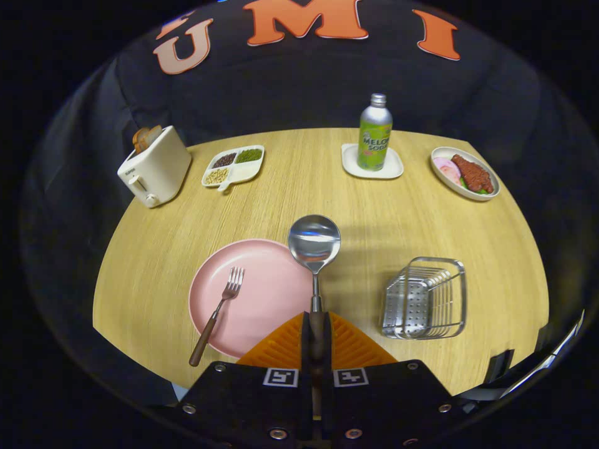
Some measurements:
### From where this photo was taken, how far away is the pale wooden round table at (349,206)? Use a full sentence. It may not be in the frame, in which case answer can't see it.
The range from the camera to the pale wooden round table at (349,206) is 36.8 centimetres.

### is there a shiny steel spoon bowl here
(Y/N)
Y

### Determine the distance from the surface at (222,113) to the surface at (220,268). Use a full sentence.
The distance separating the surface at (222,113) and the surface at (220,268) is roughly 67.9 centimetres.

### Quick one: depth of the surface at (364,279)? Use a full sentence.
In camera coordinates, the surface at (364,279) has a depth of 28.1 centimetres.

